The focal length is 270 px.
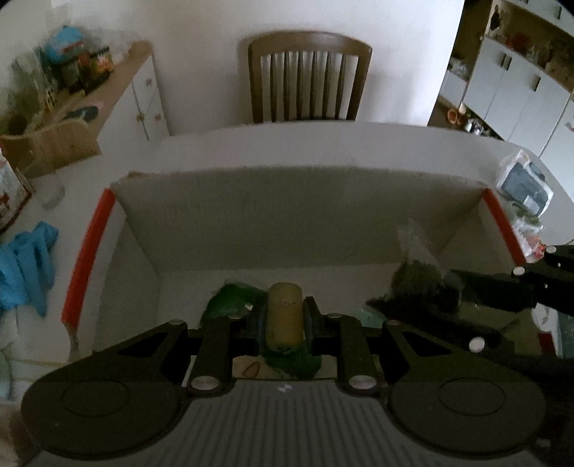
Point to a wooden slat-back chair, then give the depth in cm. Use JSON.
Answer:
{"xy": [315, 72], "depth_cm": 83.6}

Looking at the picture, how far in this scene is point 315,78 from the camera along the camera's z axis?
0.855 m

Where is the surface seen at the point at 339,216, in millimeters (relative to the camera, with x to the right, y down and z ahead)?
(39, -16, 185)

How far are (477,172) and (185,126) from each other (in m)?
0.990

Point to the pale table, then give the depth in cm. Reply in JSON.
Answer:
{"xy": [323, 144], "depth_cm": 34.6}

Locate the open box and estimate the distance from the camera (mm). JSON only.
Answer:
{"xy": [298, 216], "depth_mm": 183}

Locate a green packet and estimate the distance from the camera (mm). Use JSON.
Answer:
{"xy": [229, 300], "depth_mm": 190}

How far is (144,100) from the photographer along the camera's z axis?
0.607m

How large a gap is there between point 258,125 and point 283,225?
0.238 m

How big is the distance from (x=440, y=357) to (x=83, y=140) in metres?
0.485

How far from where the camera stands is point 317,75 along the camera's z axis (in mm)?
846

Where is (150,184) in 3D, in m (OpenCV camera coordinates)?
(-0.083, -0.034, 0.151)

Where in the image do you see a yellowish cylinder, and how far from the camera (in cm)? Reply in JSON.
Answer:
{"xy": [285, 313], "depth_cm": 13.7}

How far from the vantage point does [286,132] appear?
35.8 centimetres

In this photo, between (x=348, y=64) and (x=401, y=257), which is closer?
(x=401, y=257)

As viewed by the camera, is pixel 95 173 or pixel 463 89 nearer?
pixel 95 173

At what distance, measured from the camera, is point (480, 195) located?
0.535 feet

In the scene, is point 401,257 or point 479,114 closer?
point 401,257

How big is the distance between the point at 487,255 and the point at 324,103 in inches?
37.37

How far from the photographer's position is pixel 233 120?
3.249ft

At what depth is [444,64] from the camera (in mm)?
902

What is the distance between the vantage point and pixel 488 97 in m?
1.608
